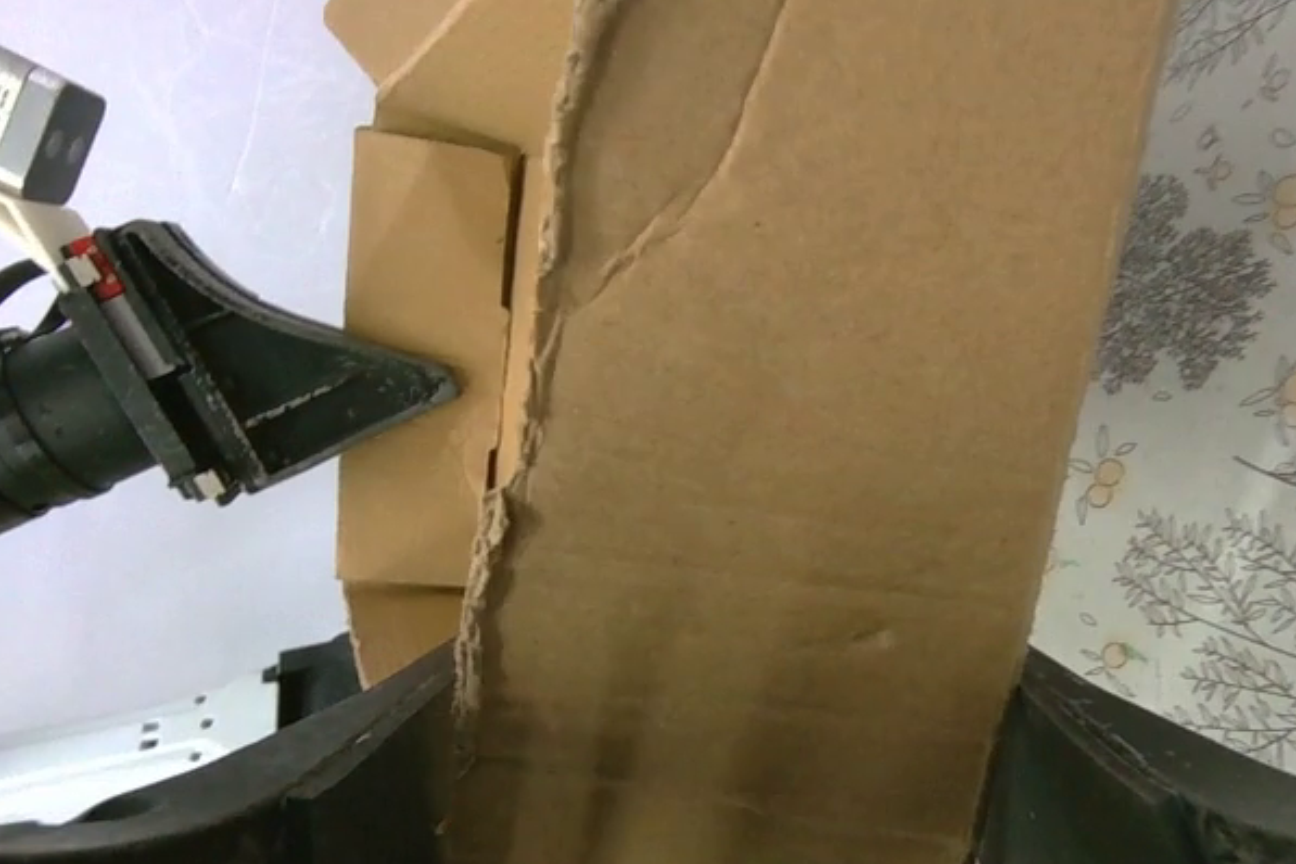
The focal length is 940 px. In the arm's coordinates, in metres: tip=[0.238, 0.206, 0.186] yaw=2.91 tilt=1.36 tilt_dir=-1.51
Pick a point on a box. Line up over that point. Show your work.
Box: at (795, 174)
Where the gripper would land: (1278, 706)
Error right in the picture: about 0.063 m (measured parallel to the ground, though from here the point appears left of the landing spot)
Error up in the picture: about 0.029 m
Picture right, in the arm's axes = (cos(yaw), sin(yaw)) = (cos(2.91), sin(2.91)) = (-0.973, 0.230)
Picture up, in the arm's axes = (-sin(yaw), cos(yaw)) = (-0.230, -0.973)
Move = error right * picture right + error up * picture up = 0.063 * (-0.973, 0.230) + 0.029 * (-0.230, -0.973) = (-0.068, -0.014) m
Goal = tip + move = (0.238, 0.206) + (-0.068, -0.014) = (0.170, 0.192) m
Length of the move = sqrt((-0.068)^2 + (-0.014)^2) = 0.069 m
Lined up to begin with (within 0.02 m)? 0.069 >= 0.02, so no
